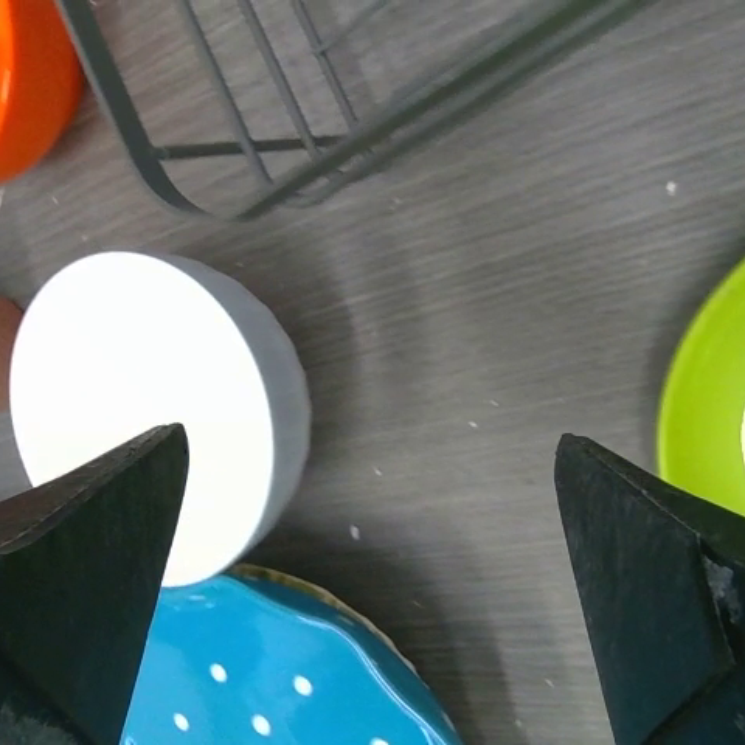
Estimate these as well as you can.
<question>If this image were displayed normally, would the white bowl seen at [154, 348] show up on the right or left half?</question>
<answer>left</answer>
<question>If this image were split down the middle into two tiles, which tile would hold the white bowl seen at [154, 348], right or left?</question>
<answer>left</answer>
